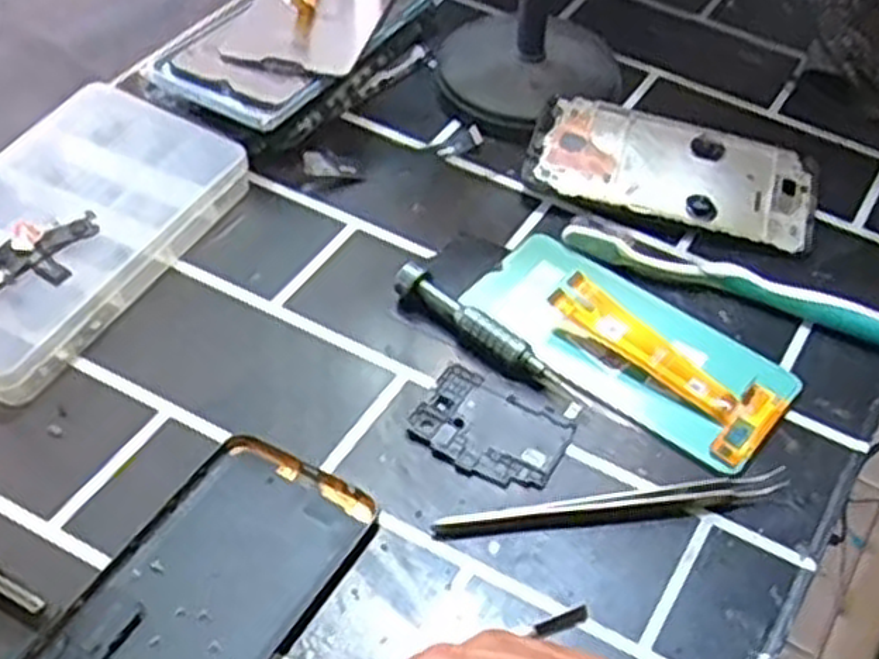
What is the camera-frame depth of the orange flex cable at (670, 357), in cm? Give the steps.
Opposite edges: (554, 292), (764, 439)
Real span parallel to the image plane ≈ 11.9 cm
Apparent span = √((764 - 554)² + (439 - 292)²) = 256 px
Focal length ≈ 960 px
Depth = focal length × real span / apparent span = 960 × 11.9 / 256 = 44.6 cm
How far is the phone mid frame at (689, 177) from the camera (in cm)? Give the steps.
Opposite edges: (535, 137), (815, 207)
Real span parallel to the image plane ≈ 15.6 cm
Apparent span = √((815 - 535)² + (207 - 137)²) = 289 px
Depth = focal length × real span / apparent span = 960 × 15.6 / 289 = 51.8 cm
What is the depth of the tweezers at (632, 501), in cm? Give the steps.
Opposite edges: (433, 535), (787, 483)
Real span parallel to the image plane ≈ 15.0 cm
Apparent span = √((787 - 433)² + (535 - 483)²) = 358 px
Depth = focal length × real span / apparent span = 960 × 15.0 / 358 = 40.2 cm
